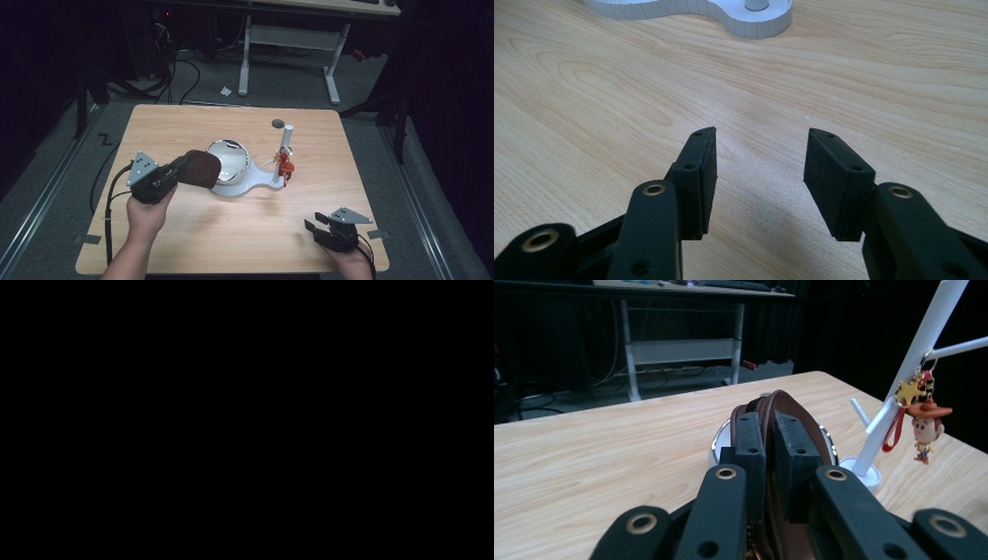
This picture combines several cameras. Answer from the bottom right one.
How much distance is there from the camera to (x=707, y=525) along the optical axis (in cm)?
5.3

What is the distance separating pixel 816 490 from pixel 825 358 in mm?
1504

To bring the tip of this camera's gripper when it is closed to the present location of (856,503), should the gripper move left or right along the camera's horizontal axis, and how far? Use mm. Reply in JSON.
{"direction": "right", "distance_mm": 17}

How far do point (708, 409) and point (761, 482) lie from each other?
41.7 centimetres

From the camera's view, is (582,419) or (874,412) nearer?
(582,419)

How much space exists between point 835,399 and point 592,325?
1.605m

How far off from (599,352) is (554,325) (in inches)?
14.86

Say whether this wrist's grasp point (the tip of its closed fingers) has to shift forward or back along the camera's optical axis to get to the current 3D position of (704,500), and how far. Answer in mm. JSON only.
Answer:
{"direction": "back", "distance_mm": 54}

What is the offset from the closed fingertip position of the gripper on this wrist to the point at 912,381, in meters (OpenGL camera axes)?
(0.173, 0.049, -0.153)

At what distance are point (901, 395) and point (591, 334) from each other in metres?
1.808

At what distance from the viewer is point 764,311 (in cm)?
211.6

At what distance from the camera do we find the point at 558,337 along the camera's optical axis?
133.1 cm

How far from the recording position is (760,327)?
2.195m

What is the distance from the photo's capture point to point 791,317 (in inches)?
91.32

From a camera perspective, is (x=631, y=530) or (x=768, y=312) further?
(x=768, y=312)

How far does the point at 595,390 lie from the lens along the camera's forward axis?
1.789 m

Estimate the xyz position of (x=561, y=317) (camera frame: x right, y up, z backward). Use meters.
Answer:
(-0.897, 0.519, -1.256)

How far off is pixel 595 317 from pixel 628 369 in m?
0.374

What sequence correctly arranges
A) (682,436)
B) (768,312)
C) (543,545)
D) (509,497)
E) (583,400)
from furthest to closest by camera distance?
(768,312) > (583,400) > (682,436) > (509,497) > (543,545)

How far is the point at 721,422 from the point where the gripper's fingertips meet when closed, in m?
0.347

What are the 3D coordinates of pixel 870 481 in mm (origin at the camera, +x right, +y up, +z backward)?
(179, -84, -347)

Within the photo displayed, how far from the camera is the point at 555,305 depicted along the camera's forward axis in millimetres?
1232

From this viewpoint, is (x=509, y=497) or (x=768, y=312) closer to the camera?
(x=509, y=497)

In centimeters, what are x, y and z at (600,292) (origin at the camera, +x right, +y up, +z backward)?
(-56.5, 51.5, -100.9)

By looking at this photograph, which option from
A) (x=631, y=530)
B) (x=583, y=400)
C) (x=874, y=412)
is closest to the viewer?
(x=631, y=530)

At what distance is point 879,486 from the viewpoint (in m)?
0.362

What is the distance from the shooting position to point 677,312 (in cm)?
163.9
